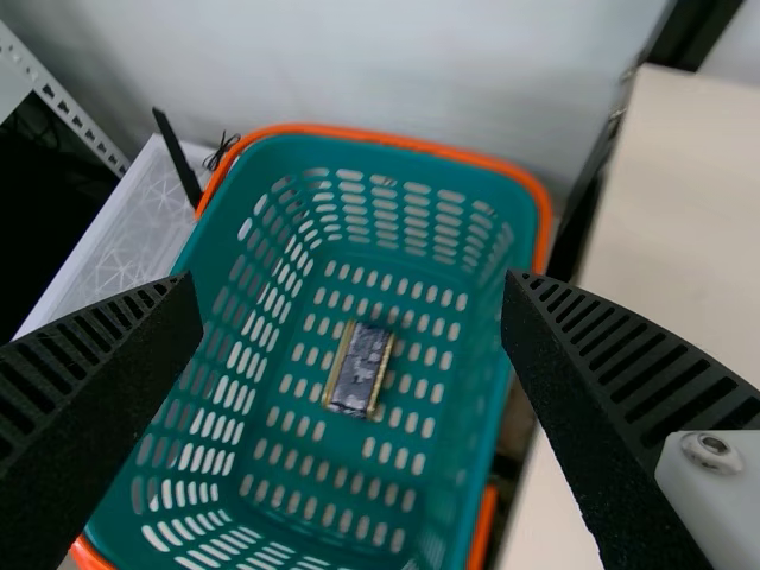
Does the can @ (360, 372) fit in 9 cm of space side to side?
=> yes
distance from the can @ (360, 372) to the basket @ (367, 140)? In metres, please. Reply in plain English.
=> The 3D distance between the can @ (360, 372) and the basket @ (367, 140) comes to 0.225 m.
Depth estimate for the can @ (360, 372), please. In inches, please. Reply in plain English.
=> Measured from the camera, the can @ (360, 372) is 18.4 in away.
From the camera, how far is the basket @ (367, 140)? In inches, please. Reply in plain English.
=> The z-distance from the camera to the basket @ (367, 140) is 16.7 in.
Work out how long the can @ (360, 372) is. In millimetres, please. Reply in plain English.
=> The longest side of the can @ (360, 372) is approximately 91 mm.
